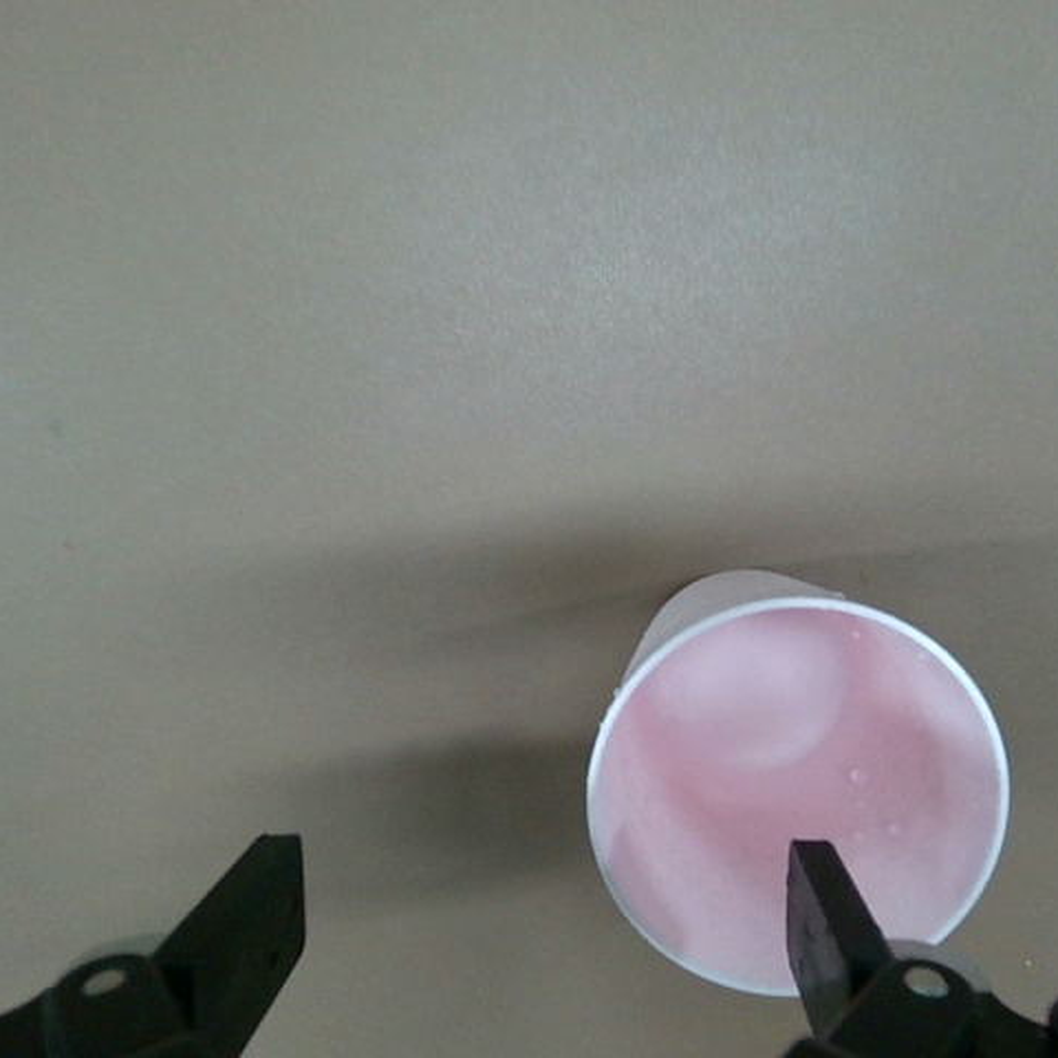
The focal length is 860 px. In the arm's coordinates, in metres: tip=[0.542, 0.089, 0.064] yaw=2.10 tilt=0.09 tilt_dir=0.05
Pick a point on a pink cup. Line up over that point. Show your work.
Pink cup: pixel (783, 710)
Going straight down, the gripper lands at: (576, 716)
Offset right in the image ~ 0.055 m
Offset up in the image ~ 0.004 m
Image right, in the arm's axes = (cos(yaw), sin(yaw)) = (cos(2.10), sin(2.10)) = (-0.505, 0.863)
Image up, in the arm's axes = (-sin(yaw), cos(yaw)) = (-0.863, -0.505)
Move = offset right * image right + offset up * image up = 0.055 * (-0.505, 0.863) + 0.004 * (-0.863, -0.505) = (-0.031, 0.045) m
Target = tip + move = (0.542, 0.089) + (-0.031, 0.045) = (0.511, 0.134) m
Distance to move = sqrt((-0.031)**2 + 0.045**2) = 0.055 m
Lined up before moving (within 0.02 m)? 0.055 >= 0.02, so no
